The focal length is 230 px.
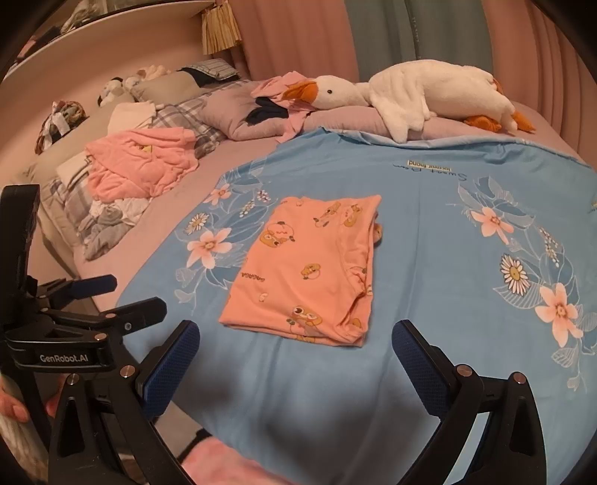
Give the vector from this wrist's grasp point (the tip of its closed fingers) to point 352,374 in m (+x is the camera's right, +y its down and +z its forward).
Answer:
(0.052, 0.079, 0.072)

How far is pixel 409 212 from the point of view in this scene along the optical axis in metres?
0.348

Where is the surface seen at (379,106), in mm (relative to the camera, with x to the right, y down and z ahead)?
(243, -447, 551)

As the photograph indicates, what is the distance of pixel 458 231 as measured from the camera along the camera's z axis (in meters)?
0.295

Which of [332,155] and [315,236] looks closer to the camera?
[315,236]

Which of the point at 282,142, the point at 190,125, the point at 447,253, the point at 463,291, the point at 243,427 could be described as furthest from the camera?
the point at 190,125

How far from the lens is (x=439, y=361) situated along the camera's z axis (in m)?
0.070

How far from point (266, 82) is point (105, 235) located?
826 mm

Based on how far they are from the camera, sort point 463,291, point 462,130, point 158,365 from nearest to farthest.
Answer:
1. point 158,365
2. point 463,291
3. point 462,130

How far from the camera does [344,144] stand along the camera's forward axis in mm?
585

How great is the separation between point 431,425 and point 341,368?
0.112 m

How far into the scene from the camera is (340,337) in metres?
0.207

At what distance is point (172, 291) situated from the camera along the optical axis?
1.102 ft

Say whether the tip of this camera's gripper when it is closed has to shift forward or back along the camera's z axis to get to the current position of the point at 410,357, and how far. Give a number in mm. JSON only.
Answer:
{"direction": "back", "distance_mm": 42}

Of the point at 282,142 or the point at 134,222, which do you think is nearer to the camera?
the point at 134,222

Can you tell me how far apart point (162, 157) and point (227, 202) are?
0.443 meters

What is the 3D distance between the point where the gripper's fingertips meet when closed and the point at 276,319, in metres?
0.125

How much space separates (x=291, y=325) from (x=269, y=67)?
166.2 centimetres

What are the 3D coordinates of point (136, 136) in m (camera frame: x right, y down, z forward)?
(-0.606, -0.451, 0.617)

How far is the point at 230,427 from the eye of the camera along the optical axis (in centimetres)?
18.3

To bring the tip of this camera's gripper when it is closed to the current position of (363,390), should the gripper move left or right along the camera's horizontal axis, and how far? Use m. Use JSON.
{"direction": "right", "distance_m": 0.061}

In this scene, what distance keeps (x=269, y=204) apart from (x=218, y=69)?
1.231 meters

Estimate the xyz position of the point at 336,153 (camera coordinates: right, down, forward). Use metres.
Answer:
(0.100, -0.268, 0.550)

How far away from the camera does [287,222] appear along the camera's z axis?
339mm

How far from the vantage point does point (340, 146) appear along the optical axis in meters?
0.581

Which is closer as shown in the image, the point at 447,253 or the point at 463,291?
the point at 463,291

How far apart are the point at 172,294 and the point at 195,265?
6.6cm
